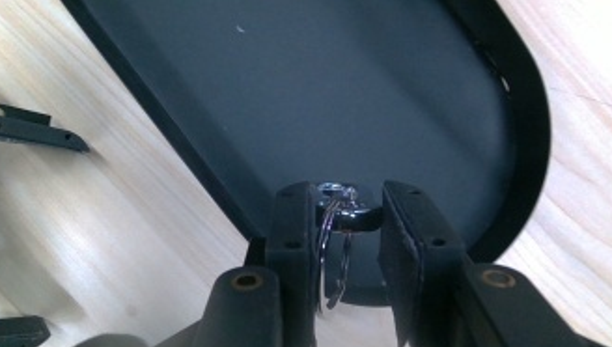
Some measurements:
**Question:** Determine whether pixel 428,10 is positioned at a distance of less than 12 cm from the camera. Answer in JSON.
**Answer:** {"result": false}

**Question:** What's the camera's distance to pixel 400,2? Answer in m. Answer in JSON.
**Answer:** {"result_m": 0.211}

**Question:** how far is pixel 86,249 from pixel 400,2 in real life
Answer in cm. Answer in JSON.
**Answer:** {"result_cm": 20.8}

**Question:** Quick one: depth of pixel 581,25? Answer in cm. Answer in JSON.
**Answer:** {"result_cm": 21.2}

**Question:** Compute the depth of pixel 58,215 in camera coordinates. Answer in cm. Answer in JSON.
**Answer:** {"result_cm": 21.4}

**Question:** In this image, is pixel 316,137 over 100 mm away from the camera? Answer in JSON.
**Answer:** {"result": true}

